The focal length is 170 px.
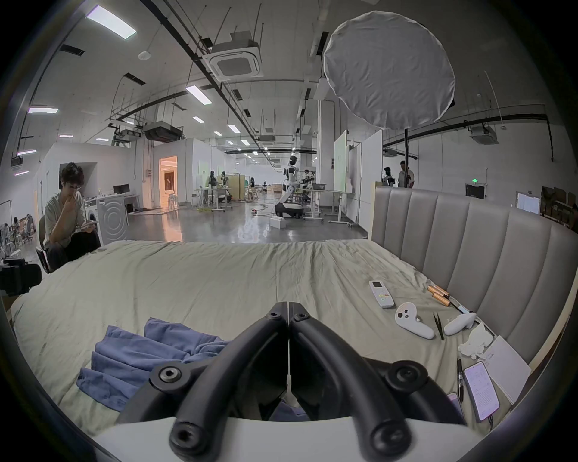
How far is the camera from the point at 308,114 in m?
5.96

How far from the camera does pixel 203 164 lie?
657.0 cm

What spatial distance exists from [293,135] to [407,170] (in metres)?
6.97

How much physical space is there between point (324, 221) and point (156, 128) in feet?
22.51

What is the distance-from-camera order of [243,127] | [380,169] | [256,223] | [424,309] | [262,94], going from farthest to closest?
[243,127], [262,94], [256,223], [380,169], [424,309]

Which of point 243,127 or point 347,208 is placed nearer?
point 347,208

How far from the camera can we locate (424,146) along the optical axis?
5630 millimetres

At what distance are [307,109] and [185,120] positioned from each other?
17.073 ft

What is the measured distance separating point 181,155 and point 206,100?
125.87 inches

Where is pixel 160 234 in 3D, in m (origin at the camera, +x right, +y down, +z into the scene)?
(-2.705, 0.073, 2.920)

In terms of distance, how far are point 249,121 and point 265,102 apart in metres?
1.38

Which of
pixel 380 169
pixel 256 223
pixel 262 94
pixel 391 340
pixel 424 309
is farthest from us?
pixel 262 94

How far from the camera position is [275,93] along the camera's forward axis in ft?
17.27

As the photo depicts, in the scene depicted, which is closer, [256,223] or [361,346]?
[361,346]

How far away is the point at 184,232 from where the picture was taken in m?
3.07

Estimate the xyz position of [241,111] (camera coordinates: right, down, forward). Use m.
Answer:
(-1.992, -5.014, 5.837)

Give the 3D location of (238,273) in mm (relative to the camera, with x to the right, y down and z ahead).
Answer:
(-195, 165, 631)

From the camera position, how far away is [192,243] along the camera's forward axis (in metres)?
0.95

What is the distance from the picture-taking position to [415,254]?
61.5 centimetres

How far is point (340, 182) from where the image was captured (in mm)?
3840

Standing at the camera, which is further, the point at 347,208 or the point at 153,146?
the point at 153,146

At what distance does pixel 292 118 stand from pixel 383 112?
713.2 cm

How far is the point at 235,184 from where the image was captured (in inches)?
263.58
